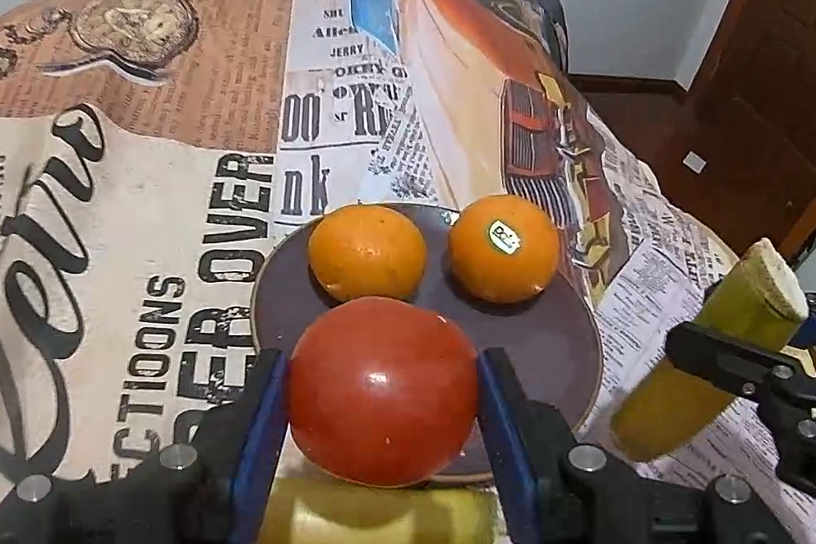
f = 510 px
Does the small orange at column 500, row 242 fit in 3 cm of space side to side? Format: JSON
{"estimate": false}
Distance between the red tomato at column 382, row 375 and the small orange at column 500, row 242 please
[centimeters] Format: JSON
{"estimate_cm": 18.0}
